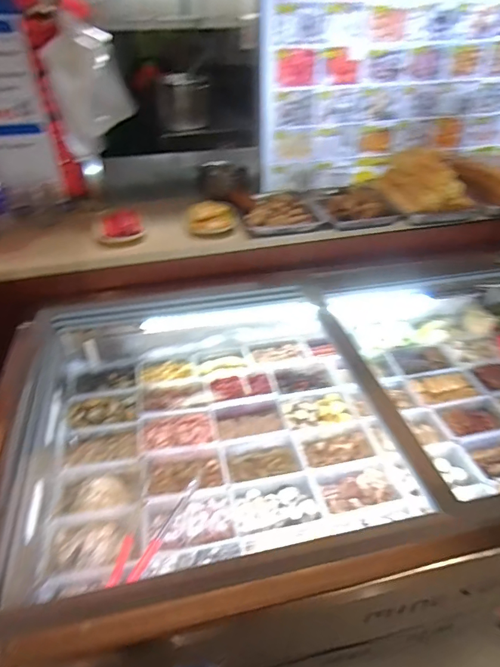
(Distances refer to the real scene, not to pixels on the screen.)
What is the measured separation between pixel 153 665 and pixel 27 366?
2.166 feet

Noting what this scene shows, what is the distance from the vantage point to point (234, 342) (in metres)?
1.380

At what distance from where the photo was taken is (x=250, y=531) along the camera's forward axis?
0.919m

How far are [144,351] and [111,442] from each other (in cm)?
30.2

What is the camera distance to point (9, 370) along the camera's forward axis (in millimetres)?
1028

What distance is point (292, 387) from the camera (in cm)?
124.9

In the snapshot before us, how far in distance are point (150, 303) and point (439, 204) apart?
2.958ft

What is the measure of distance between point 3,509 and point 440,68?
1.719 meters

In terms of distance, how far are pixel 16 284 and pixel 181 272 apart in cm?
48.7

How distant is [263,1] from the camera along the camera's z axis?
1235 mm

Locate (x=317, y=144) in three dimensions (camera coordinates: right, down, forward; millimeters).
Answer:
(229, -641, 1486)

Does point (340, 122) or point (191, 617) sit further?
point (340, 122)

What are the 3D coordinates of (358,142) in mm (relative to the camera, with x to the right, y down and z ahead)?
(375, -659, 1514)

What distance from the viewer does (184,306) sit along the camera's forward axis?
1.321 meters

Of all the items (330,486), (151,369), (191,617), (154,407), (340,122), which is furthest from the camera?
(340,122)

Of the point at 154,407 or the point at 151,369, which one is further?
the point at 151,369

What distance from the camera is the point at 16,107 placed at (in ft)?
4.314

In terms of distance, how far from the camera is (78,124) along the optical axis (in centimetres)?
130.7

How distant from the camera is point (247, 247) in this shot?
52.43 inches

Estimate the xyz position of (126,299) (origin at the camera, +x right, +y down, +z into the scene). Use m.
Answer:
(-0.359, -0.100, 1.275)

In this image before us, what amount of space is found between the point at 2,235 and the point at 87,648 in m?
1.214

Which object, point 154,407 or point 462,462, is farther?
point 154,407

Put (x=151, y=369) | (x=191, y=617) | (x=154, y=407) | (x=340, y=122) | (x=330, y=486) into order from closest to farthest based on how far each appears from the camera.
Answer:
(x=191, y=617) < (x=330, y=486) < (x=154, y=407) < (x=151, y=369) < (x=340, y=122)
